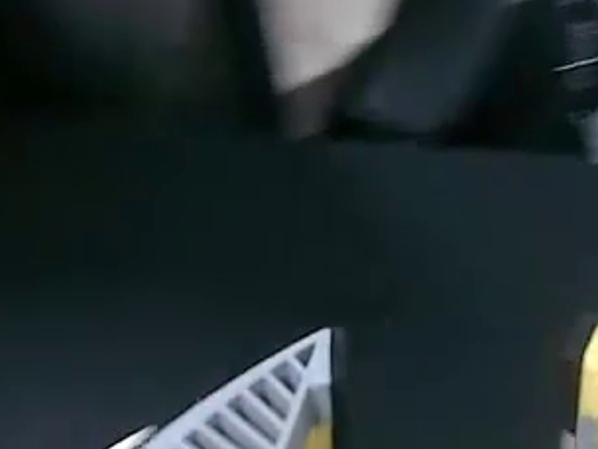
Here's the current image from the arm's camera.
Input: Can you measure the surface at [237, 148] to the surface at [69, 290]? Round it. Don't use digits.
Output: ten centimetres
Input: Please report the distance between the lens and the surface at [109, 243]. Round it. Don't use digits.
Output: thirty-nine centimetres
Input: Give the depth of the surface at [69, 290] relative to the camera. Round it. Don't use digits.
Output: thirty-seven centimetres
